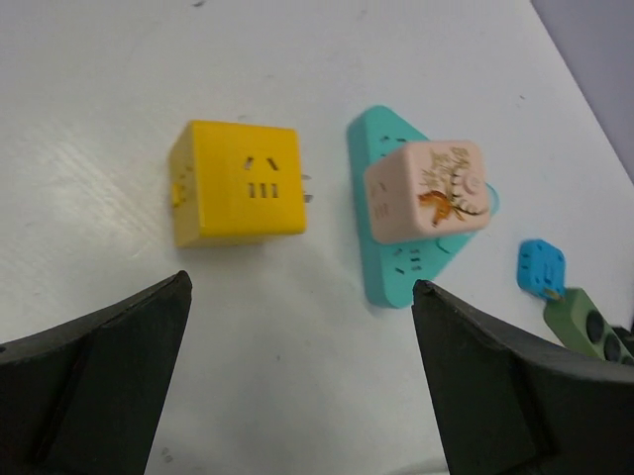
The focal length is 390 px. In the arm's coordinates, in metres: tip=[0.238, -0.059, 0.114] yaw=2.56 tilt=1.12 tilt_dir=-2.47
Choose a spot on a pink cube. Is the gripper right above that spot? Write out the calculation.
Pink cube: at (426, 190)
Where the gripper would land: (210, 288)
Gap right in the image ≈ 0.093 m
Gap up in the image ≈ 0.057 m
Image right, in the arm's axes = (cos(yaw), sin(yaw)) = (cos(2.56), sin(2.56)) = (-0.836, 0.549)
Image up, in the arm's axes = (-sin(yaw), cos(yaw)) = (-0.549, -0.836)
Move = gap right × image right + gap up × image up = 0.093 × (-0.836, 0.549) + 0.057 × (-0.549, -0.836) = (-0.109, 0.003) m
Goal = tip + move = (0.238, -0.059) + (-0.109, 0.003) = (0.129, -0.056) m
Length of the move = √((-0.109)² + 0.003²) = 0.109 m
Lined up (within 0.02 m)? 0.109 ≥ 0.02, so no
